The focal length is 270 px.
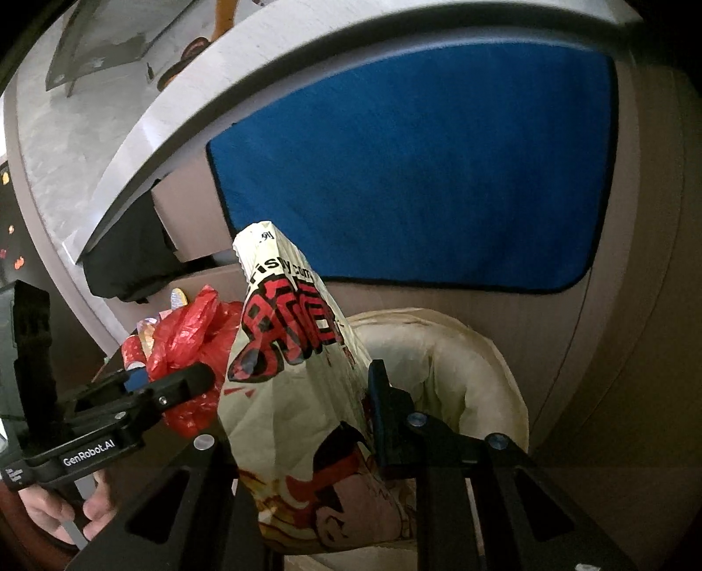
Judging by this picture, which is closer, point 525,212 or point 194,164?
point 525,212

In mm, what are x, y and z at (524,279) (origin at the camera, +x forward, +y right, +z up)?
(207, 157, 17)

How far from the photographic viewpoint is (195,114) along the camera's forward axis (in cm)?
17.7

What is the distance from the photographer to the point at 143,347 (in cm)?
40.0

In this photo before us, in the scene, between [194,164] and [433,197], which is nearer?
[433,197]

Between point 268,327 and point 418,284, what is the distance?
0.20 meters

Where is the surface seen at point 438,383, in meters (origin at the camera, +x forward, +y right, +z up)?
(0.240, 0.085, -0.082)

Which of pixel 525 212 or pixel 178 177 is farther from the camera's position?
pixel 178 177

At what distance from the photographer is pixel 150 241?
0.34 meters

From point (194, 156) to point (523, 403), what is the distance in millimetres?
394

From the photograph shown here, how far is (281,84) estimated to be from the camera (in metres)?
0.18

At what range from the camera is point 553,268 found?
188 millimetres

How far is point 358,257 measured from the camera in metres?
0.25

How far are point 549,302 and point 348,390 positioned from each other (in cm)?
23.7

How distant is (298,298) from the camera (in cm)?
9.4

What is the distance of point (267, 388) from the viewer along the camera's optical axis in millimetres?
67

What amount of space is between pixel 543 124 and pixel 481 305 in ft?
0.59

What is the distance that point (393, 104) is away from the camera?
156mm

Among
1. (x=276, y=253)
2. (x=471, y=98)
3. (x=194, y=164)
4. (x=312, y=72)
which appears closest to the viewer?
(x=276, y=253)

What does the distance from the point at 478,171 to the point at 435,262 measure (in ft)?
0.29

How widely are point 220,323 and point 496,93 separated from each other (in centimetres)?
25.2

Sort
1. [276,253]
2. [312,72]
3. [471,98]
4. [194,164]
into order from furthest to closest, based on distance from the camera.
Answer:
[194,164], [312,72], [471,98], [276,253]

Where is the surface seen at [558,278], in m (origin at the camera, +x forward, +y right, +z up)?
(0.191, 0.189, 0.017)
